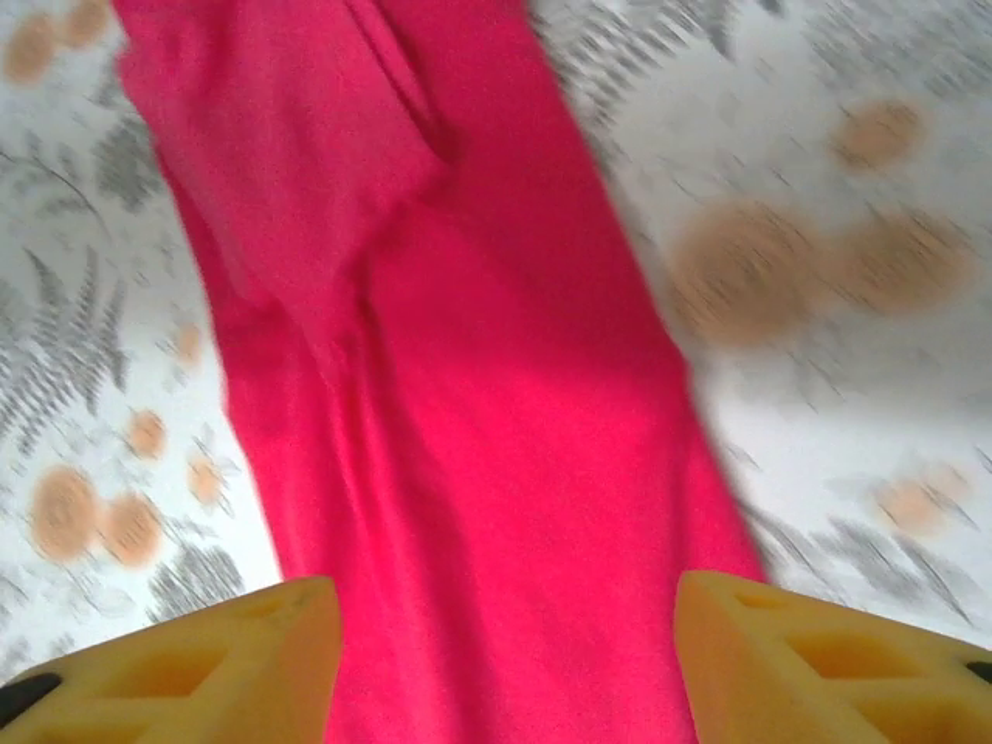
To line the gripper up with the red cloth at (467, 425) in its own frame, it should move 1.1 cm left and 2.7 cm down.
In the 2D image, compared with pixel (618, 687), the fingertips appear higher.
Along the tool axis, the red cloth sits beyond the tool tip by 10.1 cm.
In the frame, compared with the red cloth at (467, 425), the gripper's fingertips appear lower.
